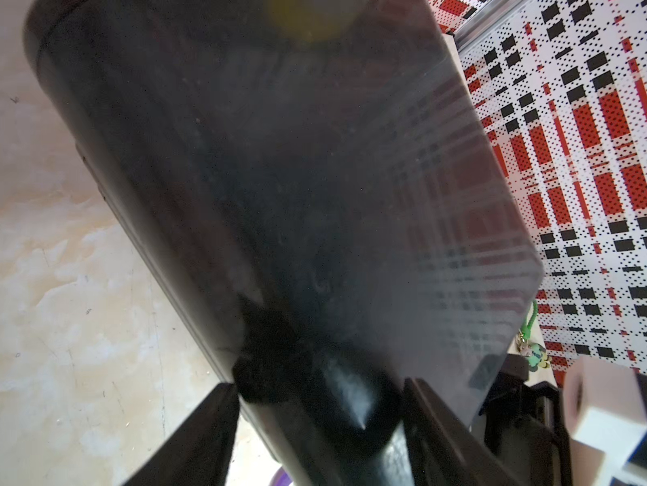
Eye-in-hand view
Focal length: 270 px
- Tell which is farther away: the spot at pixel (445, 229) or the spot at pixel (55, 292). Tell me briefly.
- The farther one is the spot at pixel (55, 292).
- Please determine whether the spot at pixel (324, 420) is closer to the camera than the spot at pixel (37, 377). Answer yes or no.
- yes
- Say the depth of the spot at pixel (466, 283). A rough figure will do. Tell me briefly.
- I'd say 0.14 m.
